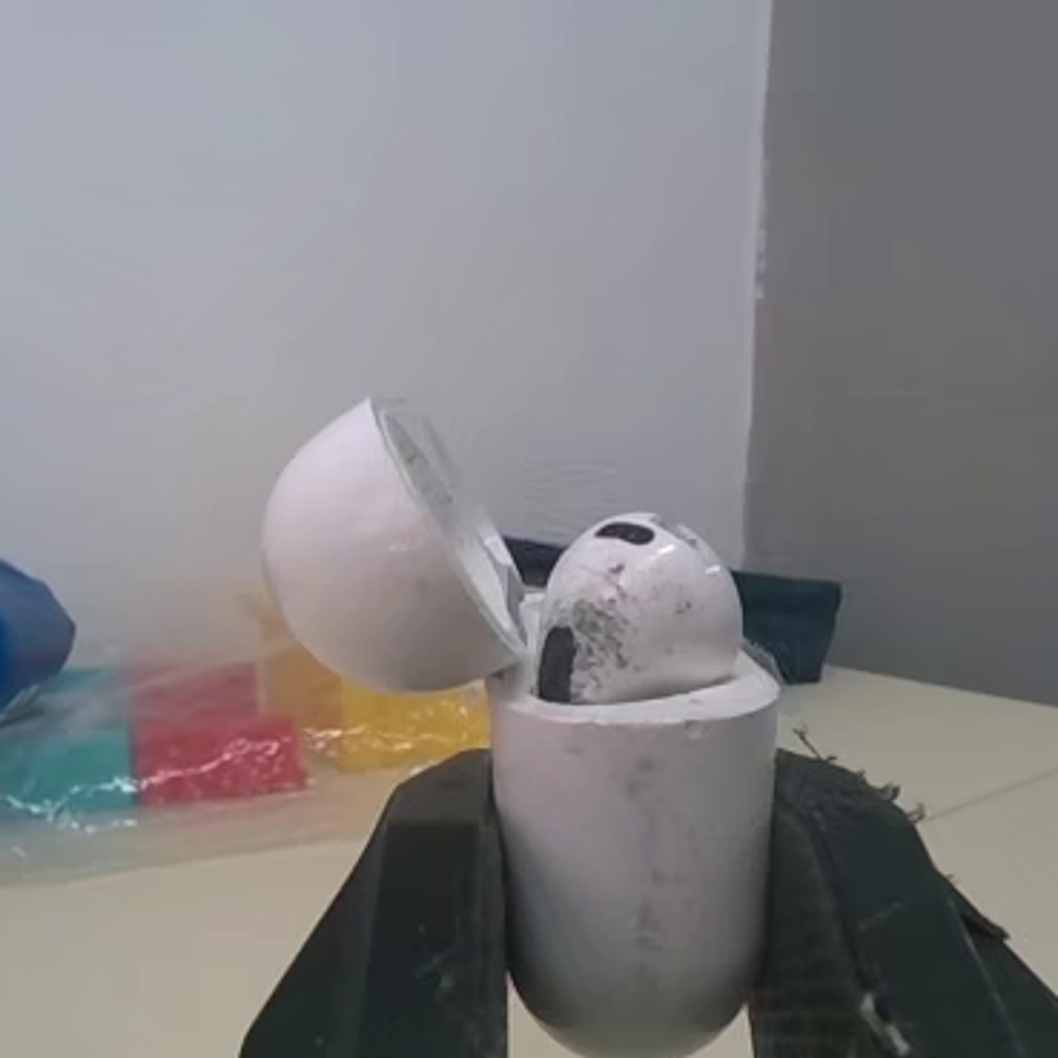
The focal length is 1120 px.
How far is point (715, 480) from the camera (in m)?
0.98
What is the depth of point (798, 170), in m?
0.86
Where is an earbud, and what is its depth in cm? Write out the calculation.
Location: (643, 609)
Edges: (543, 609), (738, 609)
Size in the image = 738 − 543 = 195 px
Physical size ≈ 1.4 cm
Depth = focal length × physical size / size in the image = 1120 × 1.4 / 195 = 8.0 cm
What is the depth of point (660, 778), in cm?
7.3
